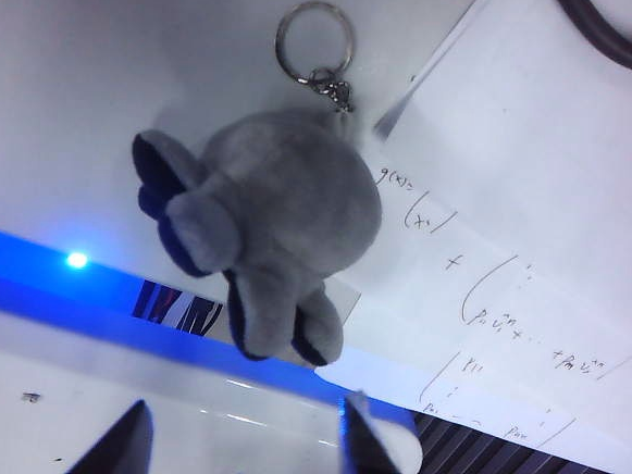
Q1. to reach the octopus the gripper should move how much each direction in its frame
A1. 0.5 cm to the right, 1.4 cm up and 4.7 cm forward.

